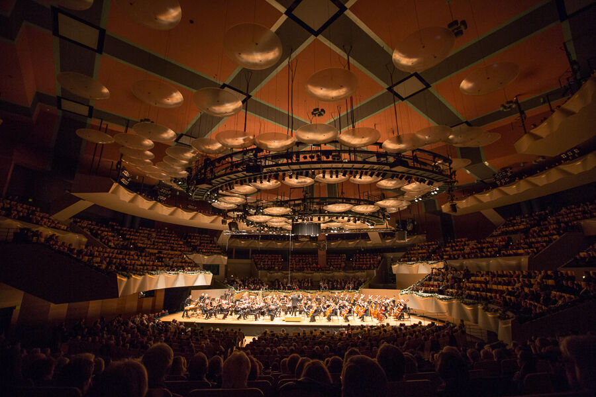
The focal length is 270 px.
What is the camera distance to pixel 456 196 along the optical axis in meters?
21.8

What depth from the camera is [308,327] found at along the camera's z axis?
51.3 ft

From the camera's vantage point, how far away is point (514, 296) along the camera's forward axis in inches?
440

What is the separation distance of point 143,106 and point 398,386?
11.5 metres

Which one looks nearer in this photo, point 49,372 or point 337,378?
point 49,372

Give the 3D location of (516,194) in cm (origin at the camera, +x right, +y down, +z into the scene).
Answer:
(1227, -20, 1518)

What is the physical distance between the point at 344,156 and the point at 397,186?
5061 millimetres

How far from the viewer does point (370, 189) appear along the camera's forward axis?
20.8 m

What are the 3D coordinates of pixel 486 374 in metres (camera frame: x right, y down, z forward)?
(2.40, 2.25, 3.44)

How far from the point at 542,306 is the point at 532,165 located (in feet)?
33.8

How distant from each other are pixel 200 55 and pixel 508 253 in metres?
17.3

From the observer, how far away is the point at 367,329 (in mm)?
10492

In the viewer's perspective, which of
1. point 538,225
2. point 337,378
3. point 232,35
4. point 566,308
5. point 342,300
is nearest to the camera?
point 337,378

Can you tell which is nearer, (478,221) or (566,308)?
(566,308)

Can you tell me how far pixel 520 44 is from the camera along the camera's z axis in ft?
23.0

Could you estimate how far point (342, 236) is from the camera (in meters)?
31.7

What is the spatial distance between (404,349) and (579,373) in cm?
530

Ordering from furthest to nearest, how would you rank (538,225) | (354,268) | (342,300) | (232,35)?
(354,268), (342,300), (538,225), (232,35)

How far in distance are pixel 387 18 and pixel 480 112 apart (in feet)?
20.5

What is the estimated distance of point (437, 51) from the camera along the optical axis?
15.9 ft

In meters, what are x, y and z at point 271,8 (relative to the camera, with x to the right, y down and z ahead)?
(-0.59, -4.30, 6.09)

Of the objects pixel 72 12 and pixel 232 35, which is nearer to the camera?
pixel 232 35

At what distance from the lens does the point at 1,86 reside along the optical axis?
9047 millimetres
